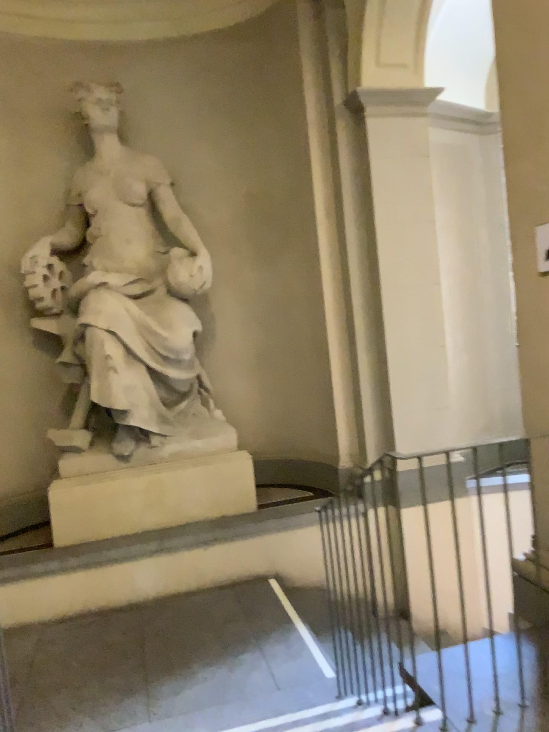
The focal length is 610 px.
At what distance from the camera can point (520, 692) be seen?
90.4 inches

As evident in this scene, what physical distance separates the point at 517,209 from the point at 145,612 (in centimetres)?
362

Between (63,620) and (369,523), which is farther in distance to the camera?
(63,620)

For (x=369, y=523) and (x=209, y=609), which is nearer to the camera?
(x=369, y=523)

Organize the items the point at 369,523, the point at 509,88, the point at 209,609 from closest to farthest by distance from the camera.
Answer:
the point at 369,523 < the point at 509,88 < the point at 209,609

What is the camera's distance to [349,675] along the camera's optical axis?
3.13 m

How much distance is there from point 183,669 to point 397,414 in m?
2.48

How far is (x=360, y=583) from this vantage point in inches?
102

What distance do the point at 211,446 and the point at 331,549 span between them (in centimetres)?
205

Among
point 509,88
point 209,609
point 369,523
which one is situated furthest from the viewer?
point 209,609

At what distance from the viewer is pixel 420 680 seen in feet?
8.03

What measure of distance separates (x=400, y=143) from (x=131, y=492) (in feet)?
11.3

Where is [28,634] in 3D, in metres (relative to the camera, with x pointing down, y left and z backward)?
(1.88, 1.72, -4.21)

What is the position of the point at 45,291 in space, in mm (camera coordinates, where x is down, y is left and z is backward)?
(-553, 1759, -4641)

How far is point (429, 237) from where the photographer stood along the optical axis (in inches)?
194

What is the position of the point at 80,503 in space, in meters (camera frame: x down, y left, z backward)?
(1.05, 1.47, -4.55)

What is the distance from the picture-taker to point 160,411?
4.82 metres

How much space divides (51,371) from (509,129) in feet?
12.3

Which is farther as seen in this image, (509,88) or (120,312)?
(120,312)

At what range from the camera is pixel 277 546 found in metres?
4.78

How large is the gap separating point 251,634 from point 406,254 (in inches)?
119

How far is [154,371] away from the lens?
4.74m

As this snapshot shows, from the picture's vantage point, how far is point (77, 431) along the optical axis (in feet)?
15.4
